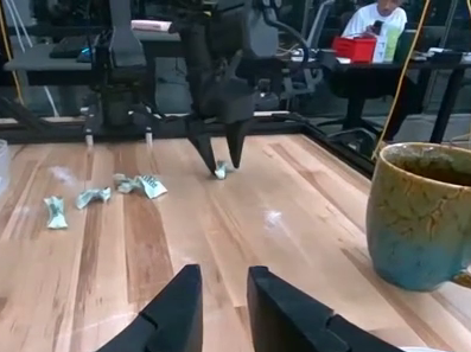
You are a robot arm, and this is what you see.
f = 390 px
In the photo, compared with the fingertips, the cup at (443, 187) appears higher.
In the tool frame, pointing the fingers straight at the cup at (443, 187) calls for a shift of 17.2 centimetres to the right and 2.3 centimetres down.
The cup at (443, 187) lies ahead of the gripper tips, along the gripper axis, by 17.3 centimetres.
